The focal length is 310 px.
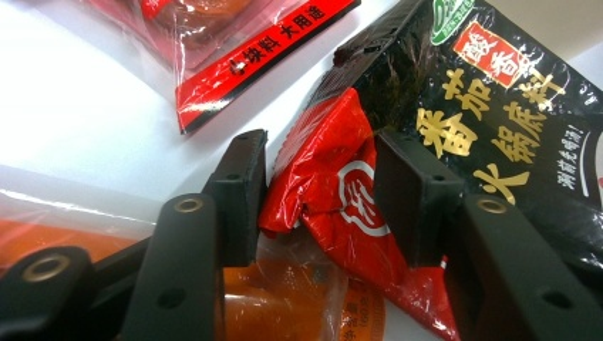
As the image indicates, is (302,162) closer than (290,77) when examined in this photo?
Yes

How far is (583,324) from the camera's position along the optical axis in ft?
0.134

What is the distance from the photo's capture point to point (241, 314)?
7.9 cm

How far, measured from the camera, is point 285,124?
12.5 centimetres

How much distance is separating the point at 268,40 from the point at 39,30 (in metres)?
0.085

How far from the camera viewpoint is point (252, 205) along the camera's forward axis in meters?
0.074

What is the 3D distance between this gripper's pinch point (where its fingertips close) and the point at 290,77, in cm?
4.6

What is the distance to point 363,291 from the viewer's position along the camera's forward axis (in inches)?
3.80

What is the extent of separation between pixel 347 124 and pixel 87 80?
0.096 meters

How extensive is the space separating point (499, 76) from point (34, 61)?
7.25 inches

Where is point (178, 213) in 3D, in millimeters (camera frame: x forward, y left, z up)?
(66, 26, -9)

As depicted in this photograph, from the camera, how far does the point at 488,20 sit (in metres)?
0.138

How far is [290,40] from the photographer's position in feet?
0.416

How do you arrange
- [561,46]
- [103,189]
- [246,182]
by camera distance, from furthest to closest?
1. [561,46]
2. [103,189]
3. [246,182]

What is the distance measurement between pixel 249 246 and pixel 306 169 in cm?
2.5

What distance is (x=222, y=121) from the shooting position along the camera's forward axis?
119mm

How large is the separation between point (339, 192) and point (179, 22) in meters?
0.083

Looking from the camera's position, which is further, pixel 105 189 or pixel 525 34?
pixel 525 34

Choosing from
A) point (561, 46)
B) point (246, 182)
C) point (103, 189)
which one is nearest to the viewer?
point (246, 182)

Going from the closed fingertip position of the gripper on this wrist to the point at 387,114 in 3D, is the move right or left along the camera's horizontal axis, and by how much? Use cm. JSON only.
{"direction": "right", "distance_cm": 2.6}

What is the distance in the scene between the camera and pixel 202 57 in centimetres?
11.1

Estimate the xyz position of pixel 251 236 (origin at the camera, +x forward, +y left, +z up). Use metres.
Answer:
(0.074, 0.012, -0.016)

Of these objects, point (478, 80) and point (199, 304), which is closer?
point (199, 304)

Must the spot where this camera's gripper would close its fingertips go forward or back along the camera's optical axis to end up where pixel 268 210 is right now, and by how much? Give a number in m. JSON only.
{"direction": "back", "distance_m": 0.032}

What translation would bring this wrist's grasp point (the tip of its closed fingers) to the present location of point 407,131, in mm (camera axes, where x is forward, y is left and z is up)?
(14, -37, 11)

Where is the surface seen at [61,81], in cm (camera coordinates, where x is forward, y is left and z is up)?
(10.9, 8.6, 3.2)

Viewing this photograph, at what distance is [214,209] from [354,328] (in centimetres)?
5.7
